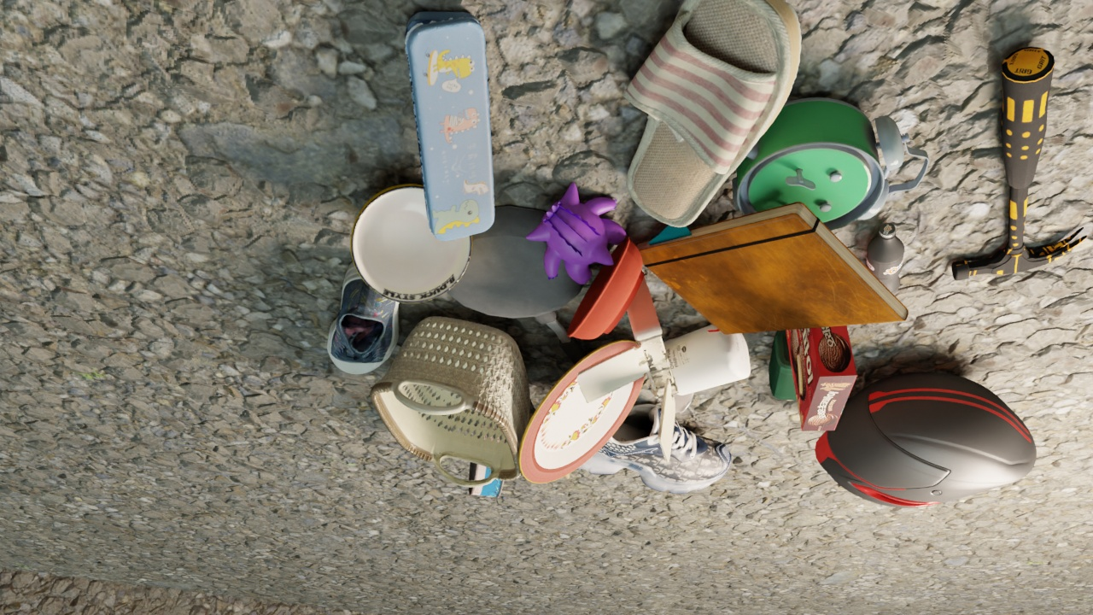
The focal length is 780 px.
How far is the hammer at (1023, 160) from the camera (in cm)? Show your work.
Opposite edges: (1051, 53), (996, 275)
Physical size across the view ≈ 21.3 cm
Size in the image = √((1051 − 996)² + (275 − 53)²) = 229 px
Depth = focal length × physical size ÷ size in the image = 780 × 21.3 ÷ 229 = 72.6 cm
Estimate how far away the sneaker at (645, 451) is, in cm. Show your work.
Opposite edges: (581, 468), (731, 457)
Physical size across the view ≈ 22.8 cm
Size in the image = √((731 − 581)² + (468 − 457)²) = 150 px
Depth = focal length × physical size ÷ size in the image = 780 × 22.8 ÷ 150 = 118.6 cm
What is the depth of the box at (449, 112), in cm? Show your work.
Opposite edges: (443, 11), (458, 238)
Physical size across the view ≈ 19.4 cm
Size in the image = √((458 − 443)² + (238 − 11)²) = 227 px
Depth = focal length × physical size ÷ size in the image = 780 × 19.4 ÷ 227 = 66.7 cm
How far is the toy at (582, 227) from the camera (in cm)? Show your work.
Opposite edges: (615, 200), (547, 277)
Physical size across the view ≈ 10.3 cm
Size in the image = √((615 − 547)² + (277 − 200)²) = 103 px
Depth = focal length × physical size ÷ size in the image = 780 × 10.3 ÷ 103 = 78.0 cm
